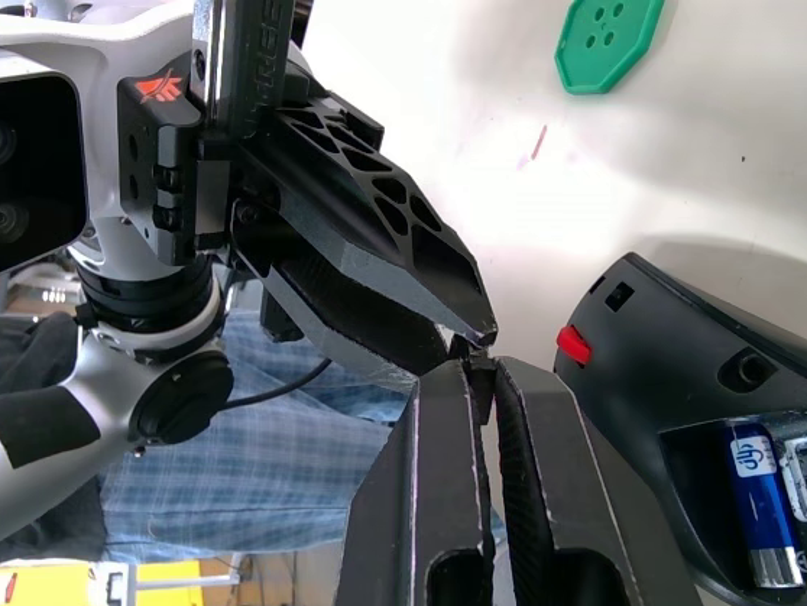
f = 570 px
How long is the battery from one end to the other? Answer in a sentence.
The physical length of the battery comes to roughly 34 mm.
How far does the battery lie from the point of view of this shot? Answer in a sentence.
From the viewpoint of this photo, the battery is 122 mm away.
